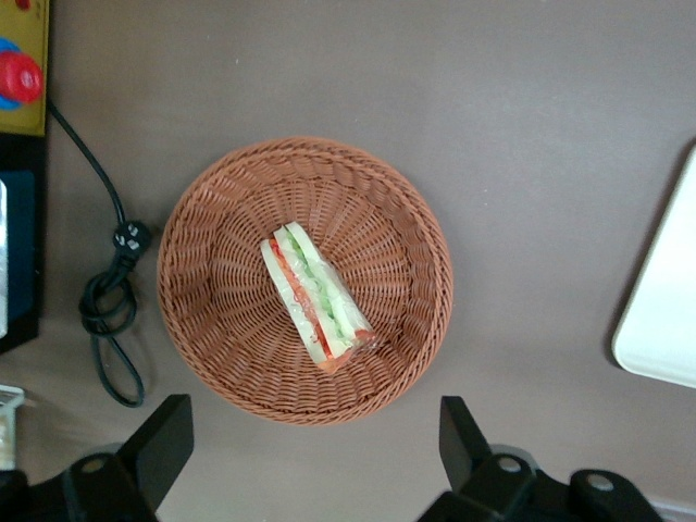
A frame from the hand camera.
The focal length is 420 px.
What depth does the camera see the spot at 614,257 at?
About 45 cm
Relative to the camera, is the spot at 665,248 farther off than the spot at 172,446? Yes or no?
Yes
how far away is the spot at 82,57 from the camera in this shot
About 43 cm
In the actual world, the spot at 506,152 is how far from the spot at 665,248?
About 20 cm
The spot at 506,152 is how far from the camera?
About 43 cm
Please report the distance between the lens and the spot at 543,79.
About 41 cm
